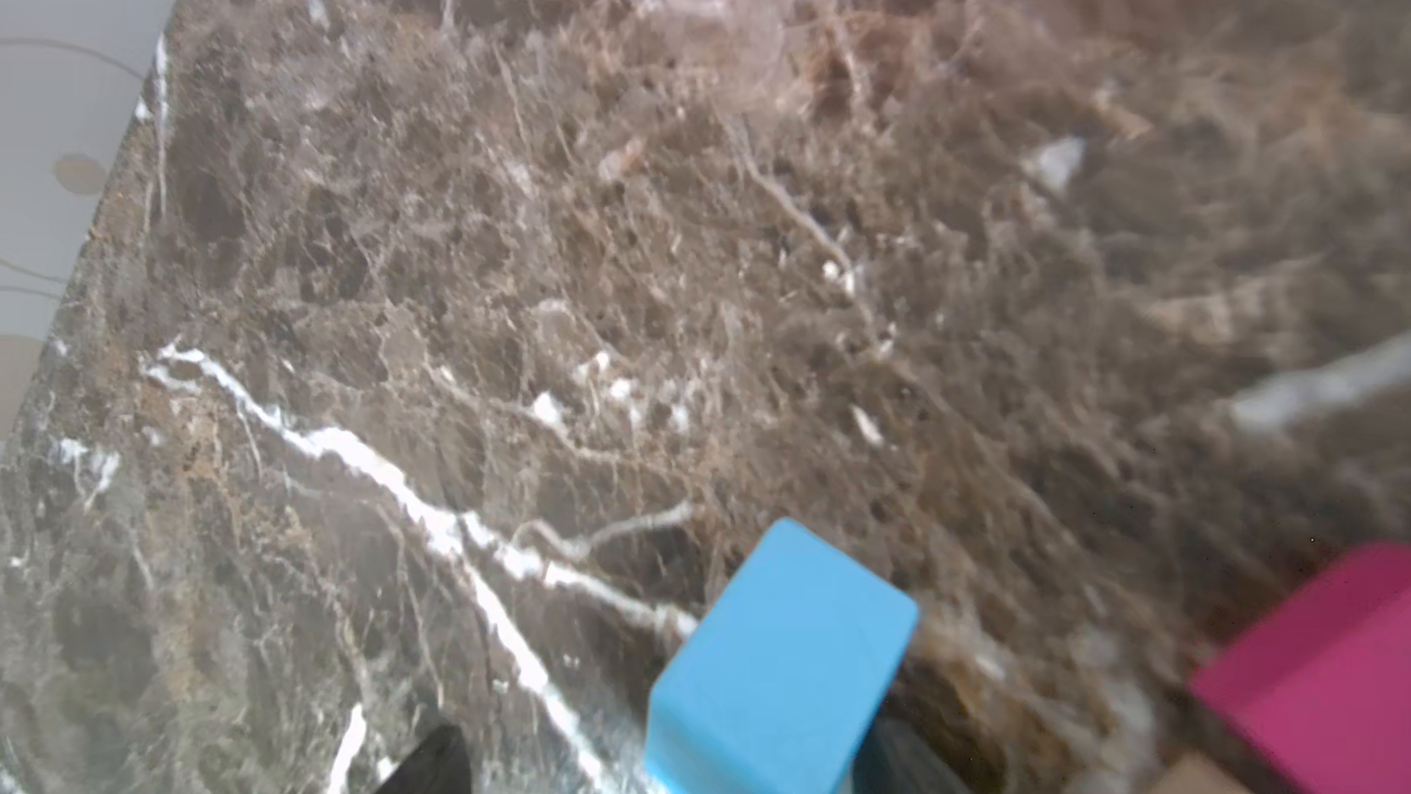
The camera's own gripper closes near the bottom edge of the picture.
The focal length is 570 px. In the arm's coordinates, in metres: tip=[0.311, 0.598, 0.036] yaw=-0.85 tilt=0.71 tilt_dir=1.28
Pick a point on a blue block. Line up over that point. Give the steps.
Blue block: pixel (781, 690)
Spot straight below the gripper: (670, 752)
Error right in the picture ≈ 0.018 m
Error up in the picture ≈ 0.012 m
Picture right, in the arm's axes = (cos(yaw), sin(yaw)) = (cos(-0.85), sin(-0.85)) = (0.660, -0.751)
Picture up, in the arm's axes = (-sin(yaw), cos(yaw)) = (0.751, 0.660)
Move = error right · picture right + error up · picture up = 0.018 · (0.660, -0.751) + 0.012 · (0.751, 0.660) = (0.021, -0.006) m
New position = tip + move = (0.311, 0.598) + (0.021, -0.006) = (0.332, 0.592) m
Distance to move = √(0.021² + (-0.006)²) = 0.022 m
Already lined up (within 0.02 m)? 0.022 ≥ 0.02, so no
